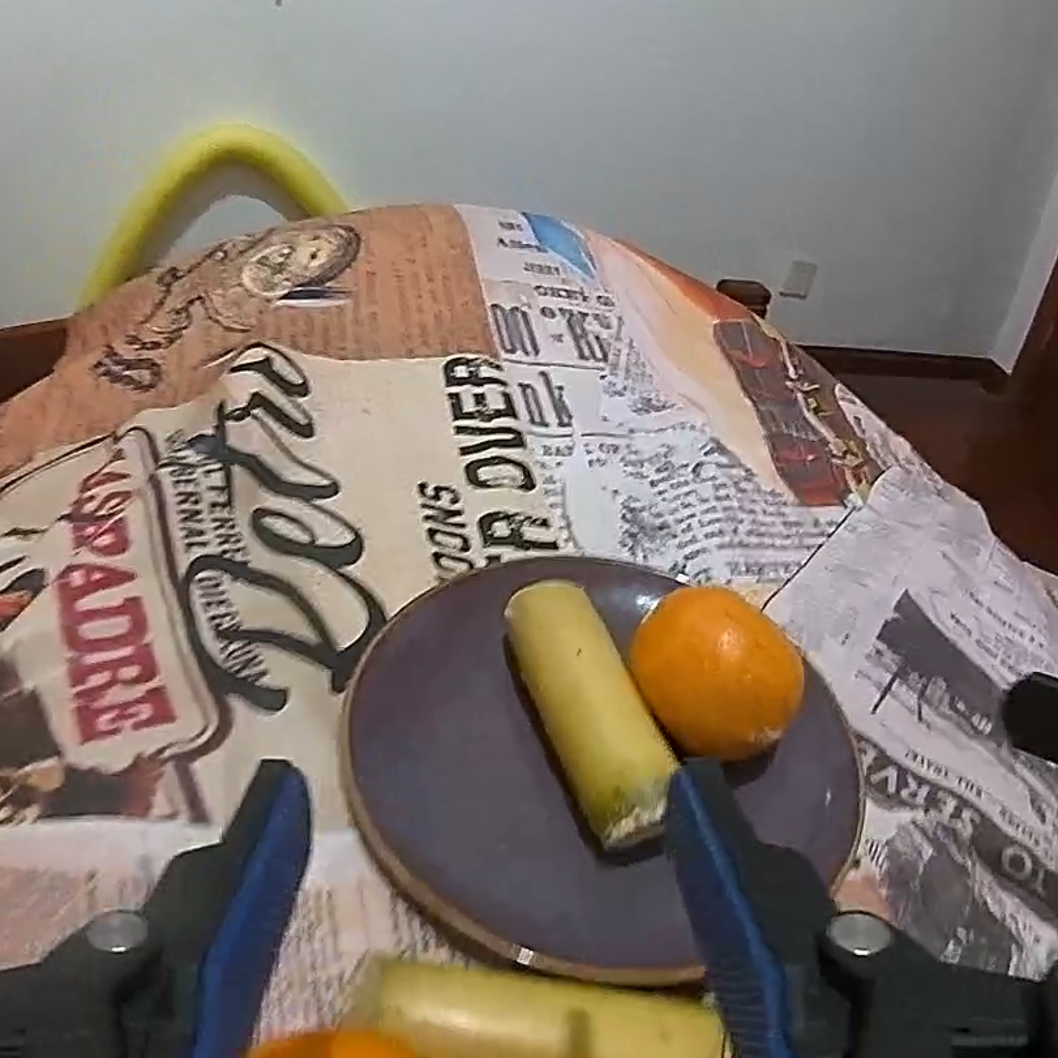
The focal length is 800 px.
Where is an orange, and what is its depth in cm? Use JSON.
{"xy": [715, 667], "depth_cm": 26.7}
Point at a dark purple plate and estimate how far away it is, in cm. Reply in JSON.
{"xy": [478, 776], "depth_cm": 27.6}
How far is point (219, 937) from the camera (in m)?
0.079
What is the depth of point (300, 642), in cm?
31.9
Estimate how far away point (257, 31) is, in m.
1.075
